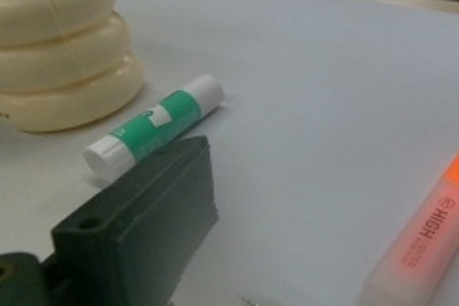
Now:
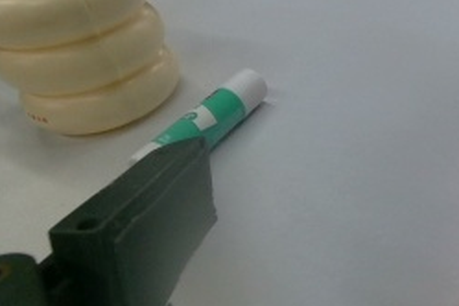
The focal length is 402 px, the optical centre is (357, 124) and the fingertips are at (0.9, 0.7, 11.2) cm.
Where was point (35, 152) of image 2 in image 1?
out of view
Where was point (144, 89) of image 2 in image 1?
[107, 91]
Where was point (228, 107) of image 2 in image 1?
[184, 107]
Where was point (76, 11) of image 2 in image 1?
[43, 15]
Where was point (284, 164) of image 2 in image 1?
[232, 160]
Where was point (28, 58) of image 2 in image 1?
out of view
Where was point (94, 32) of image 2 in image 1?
[60, 34]
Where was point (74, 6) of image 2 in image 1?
[42, 9]
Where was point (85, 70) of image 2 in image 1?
[49, 70]
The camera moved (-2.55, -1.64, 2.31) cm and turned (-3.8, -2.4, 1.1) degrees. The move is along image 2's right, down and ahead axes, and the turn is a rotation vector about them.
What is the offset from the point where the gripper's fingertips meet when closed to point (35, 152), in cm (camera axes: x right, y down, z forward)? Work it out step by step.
In image 1: out of view, so can't triangulate
Depth ≈ 26.0 cm
Right of the camera ≈ -21.0 cm
Down from the camera ≈ 1.8 cm
Offset = (right, down, depth) - fingertips = (-21.0, 1.8, 26.0) - (0.9, 0.7, 11.2) = (-21.9, 1.1, 14.8) cm
Between the fingers? no
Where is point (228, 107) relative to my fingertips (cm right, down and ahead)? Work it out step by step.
In image 1: (184, 107)
Lens distortion: small
With the camera's turn undone = (184, 107) rotated by (3.8, 2.4, -1.1) degrees = (202, 84)
Shift in x = 202 - 228 = -26 px
Pixels from centre = 202 - 357 = -155 px
Depth = (focal length × move right - pixels from centre × move ahead) / shift = (402 × (-2.55) - (-155) × 2.31) / (-26) = (-1025.1 - (-358.05)) / (-26) = -667.05 / (-26) = 25.7 cm
Right of the camera = (x - centre x) × depth / focal length = (228 - 357) × 25.7 / 402 = -8.2 cm
Down from the camera = (y - centre y) × depth / focal length = (107 - 124) × 25.7 / 402 = -1.1 cm
Offset = (right, down, depth) - fingertips = (-8.2, -1.1, 25.7) - (0.9, 0.7, 11.2) = (-9.1, -1.8, 14.5) cm
Between the fingers? no
